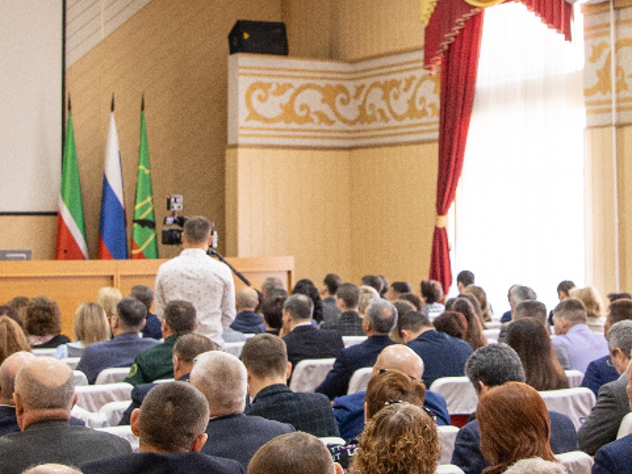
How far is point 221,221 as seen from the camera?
48.4ft

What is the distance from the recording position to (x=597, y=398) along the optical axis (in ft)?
15.8

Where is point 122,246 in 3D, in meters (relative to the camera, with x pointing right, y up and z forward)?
(-2.02, -0.10, 13.93)

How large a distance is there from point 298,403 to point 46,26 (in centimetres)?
1009

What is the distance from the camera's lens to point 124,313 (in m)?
6.73

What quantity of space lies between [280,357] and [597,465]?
4.70 feet

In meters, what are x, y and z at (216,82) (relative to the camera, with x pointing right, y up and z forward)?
(-1.11, 1.75, 14.88)

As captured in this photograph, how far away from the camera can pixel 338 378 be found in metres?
6.01

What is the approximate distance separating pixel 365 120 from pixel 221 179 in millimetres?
1864

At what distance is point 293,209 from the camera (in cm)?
1429

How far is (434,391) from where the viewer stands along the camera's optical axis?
538 centimetres

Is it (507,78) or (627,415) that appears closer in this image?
(627,415)

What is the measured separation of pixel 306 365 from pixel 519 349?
146cm

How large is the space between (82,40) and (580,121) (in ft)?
18.3

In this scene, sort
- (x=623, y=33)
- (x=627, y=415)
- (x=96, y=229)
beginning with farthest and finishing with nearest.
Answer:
(x=96, y=229)
(x=623, y=33)
(x=627, y=415)

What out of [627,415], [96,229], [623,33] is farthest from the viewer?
[96,229]

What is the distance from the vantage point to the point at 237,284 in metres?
12.7

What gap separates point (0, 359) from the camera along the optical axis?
5676 mm

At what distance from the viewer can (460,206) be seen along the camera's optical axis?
42.4ft

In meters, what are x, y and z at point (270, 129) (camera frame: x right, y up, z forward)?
(-0.48, 1.15, 14.10)

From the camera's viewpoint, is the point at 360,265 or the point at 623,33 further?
the point at 360,265

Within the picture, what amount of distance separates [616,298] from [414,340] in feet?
4.25
